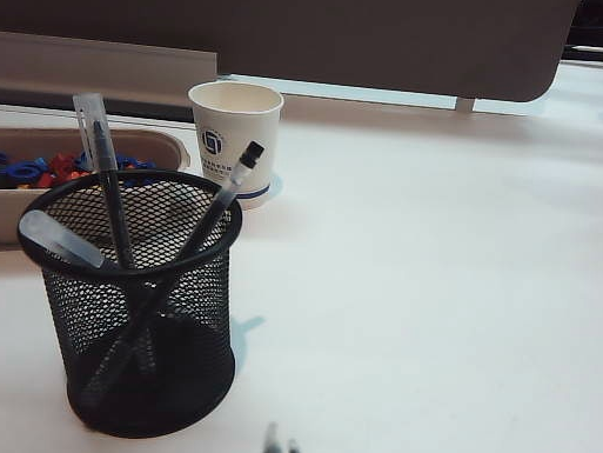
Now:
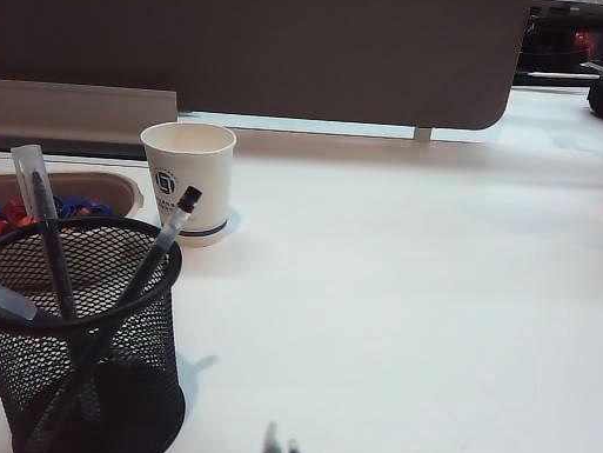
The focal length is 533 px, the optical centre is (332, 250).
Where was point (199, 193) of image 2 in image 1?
[261, 149]
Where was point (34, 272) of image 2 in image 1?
[93, 223]
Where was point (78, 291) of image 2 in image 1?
[134, 244]
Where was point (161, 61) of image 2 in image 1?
[202, 21]
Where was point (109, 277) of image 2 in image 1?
[165, 232]
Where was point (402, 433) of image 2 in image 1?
[451, 402]
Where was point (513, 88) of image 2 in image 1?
[560, 62]
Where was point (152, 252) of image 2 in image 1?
[213, 207]
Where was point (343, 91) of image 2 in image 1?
[386, 57]
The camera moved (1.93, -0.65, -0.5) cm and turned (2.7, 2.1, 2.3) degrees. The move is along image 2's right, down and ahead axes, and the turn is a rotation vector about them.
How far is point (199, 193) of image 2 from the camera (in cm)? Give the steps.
Match in image 1: (261, 149)
Lens distortion: small
Without the rotation = (261, 149) rotated by (-2.7, -2.1, -2.3) degrees = (238, 178)
Disparity in x = 238 - 199 = 39 px
Pixels from centre = 238 - 332 = -94 px
Depth = (focal length · move right - pixels from centre · move ahead) / disparity = (533 · 1.93 - (-94) · (-0.5)) / 39 = (1028.69 - 47) / 39 = 981.69 / 39 = 25.2 cm
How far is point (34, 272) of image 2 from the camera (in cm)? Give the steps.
Match in image 1: (93, 223)
Lens distortion: small
Without the rotation = (93, 223) rotated by (-2.7, -2.1, -2.3) degrees = (69, 258)
Disparity in x = 69 - 34 = 35 px
Pixels from centre = 69 - 332 = -263 px
Depth = (focal length · move right - pixels from centre · move ahead) / disparity = (533 · 1.93 - (-263) · (-0.5)) / 35 = (1028.69 - 131.5) / 35 = 897.19 / 35 = 25.6 cm
